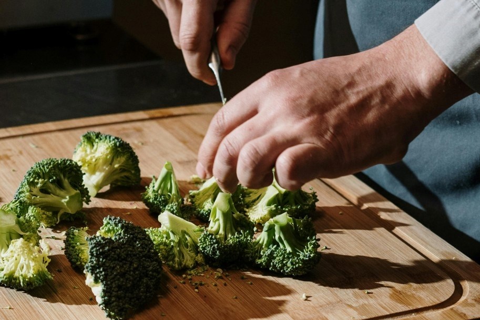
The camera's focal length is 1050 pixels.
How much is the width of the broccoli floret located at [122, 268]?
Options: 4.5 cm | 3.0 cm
4.5 cm

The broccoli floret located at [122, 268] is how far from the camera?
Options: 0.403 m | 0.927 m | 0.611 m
0.611 m

